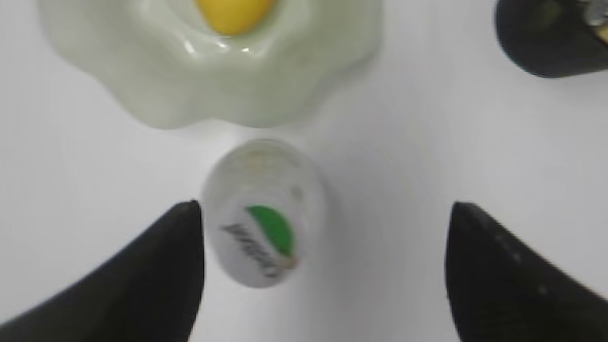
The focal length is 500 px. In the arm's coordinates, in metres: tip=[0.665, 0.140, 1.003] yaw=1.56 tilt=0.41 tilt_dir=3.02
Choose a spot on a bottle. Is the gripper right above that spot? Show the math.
Bottle: at (264, 200)
Going straight down, the gripper lands at: (312, 209)
Error right in the image: about -0.016 m
Error up in the image: about 0.004 m
Image right, in the arm's axes = (cos(yaw), sin(yaw)) = (cos(1.56), sin(1.56)) = (0.011, 1.000)
Image up, in the arm's axes = (-sin(yaw), cos(yaw)) = (-1.000, 0.011)
Move = error right * image right + error up * image up = -0.016 * (0.011, 1.000) + 0.004 * (-1.000, 0.011) = (-0.004, -0.016) m
Target = tip + move = (0.665, 0.140) + (-0.004, -0.016) = (0.661, 0.124) m
Length of the move = sqrt((-0.004)^2 + (-0.016)^2) = 0.016 m
Lined up (within 0.02 m)? 0.016 < 0.02, so yes
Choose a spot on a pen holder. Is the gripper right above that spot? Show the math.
Pen holder: at (544, 36)
Going straight down, the gripper lands at: (312, 209)
Error right in the image: about 0.143 m
Error up in the image: about 0.086 m
Image right, in the arm's axes = (cos(yaw), sin(yaw)) = (cos(1.56), sin(1.56)) = (0.011, 1.000)
Image up, in the arm's axes = (-sin(yaw), cos(yaw)) = (-1.000, 0.011)
Move = error right * image right + error up * image up = 0.143 * (0.011, 1.000) + 0.086 * (-1.000, 0.011) = (-0.084, 0.144) m
Target = tip + move = (0.665, 0.140) + (-0.084, 0.144) = (0.581, 0.284) m
Length of the move = sqrt((-0.084)^2 + 0.144^2) = 0.167 m
Lined up (within 0.02 m)? 0.167 >= 0.02, so no
